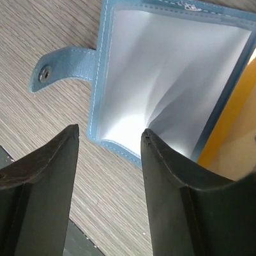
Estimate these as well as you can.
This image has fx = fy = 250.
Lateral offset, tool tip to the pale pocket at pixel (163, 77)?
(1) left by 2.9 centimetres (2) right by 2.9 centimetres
(2)
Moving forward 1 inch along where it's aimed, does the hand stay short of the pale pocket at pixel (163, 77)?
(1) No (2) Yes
(1)
